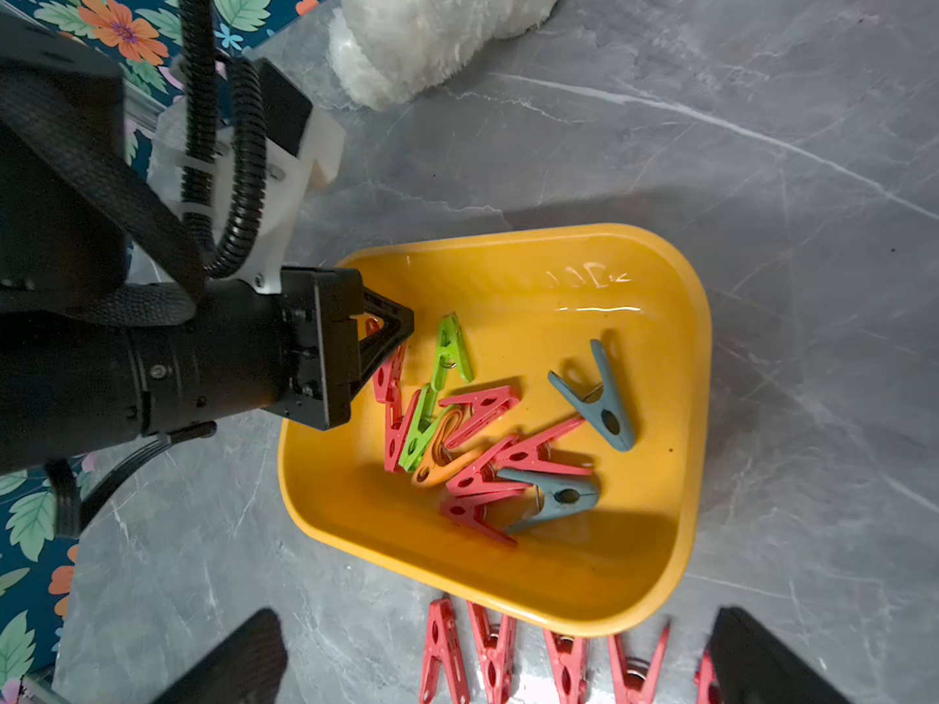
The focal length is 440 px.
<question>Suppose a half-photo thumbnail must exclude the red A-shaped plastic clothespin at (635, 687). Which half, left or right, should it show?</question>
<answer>left</answer>
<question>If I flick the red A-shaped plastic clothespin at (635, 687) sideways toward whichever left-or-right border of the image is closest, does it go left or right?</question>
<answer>right</answer>
